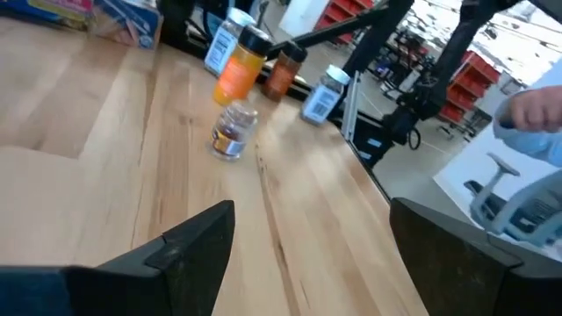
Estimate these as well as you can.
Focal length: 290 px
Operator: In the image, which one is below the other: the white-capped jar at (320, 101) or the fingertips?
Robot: The fingertips
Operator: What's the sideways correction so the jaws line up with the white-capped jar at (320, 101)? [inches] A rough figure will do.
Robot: 2 in to the right
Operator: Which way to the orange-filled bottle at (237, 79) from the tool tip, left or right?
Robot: Left
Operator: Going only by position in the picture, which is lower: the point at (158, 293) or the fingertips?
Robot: The point at (158, 293)
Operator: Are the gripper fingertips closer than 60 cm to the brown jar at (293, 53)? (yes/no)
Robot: Yes
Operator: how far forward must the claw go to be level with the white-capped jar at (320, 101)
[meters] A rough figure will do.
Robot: 0.42 m
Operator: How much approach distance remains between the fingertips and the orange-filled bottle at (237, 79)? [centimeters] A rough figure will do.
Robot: 31 cm
